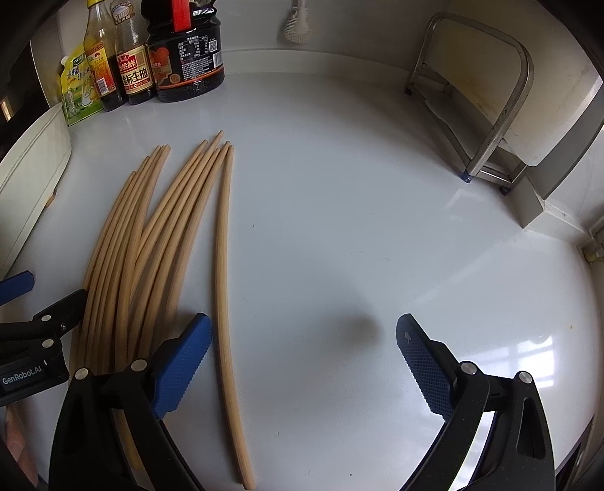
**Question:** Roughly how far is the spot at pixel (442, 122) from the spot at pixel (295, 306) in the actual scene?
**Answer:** 10.6 inches

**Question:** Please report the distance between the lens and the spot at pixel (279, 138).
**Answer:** 7.6 inches

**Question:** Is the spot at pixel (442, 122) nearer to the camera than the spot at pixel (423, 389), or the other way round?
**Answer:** the spot at pixel (423, 389)

